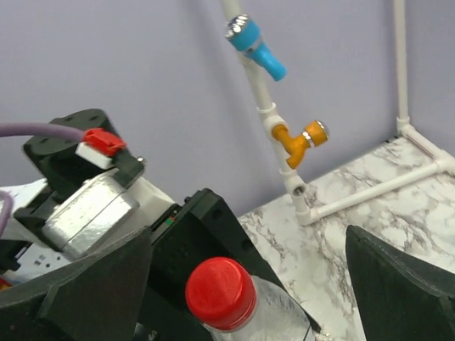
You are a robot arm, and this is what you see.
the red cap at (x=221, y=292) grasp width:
3.3 cm
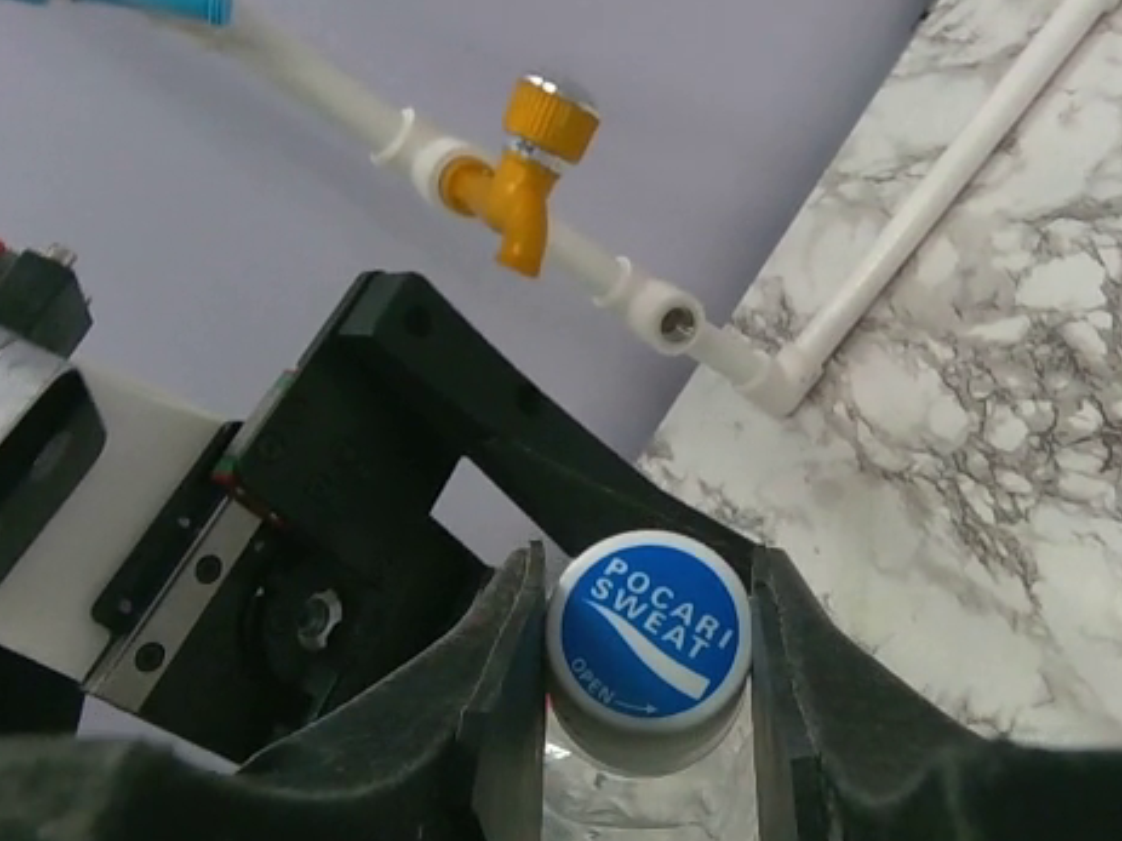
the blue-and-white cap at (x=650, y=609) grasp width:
2.3 cm
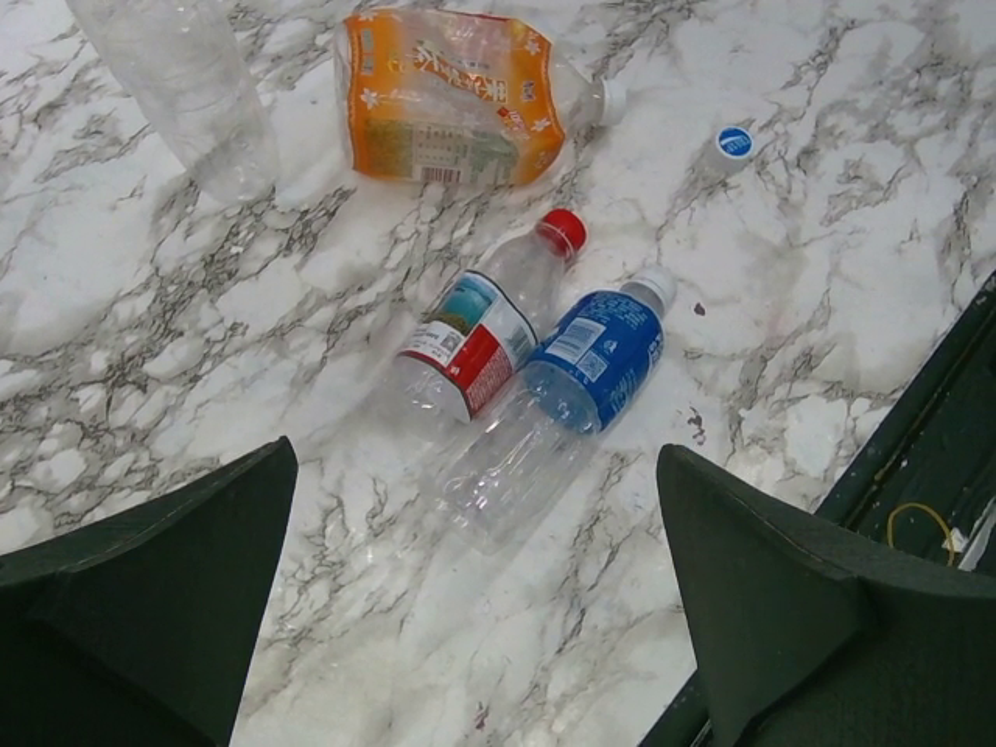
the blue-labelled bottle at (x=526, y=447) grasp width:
6.0 cm
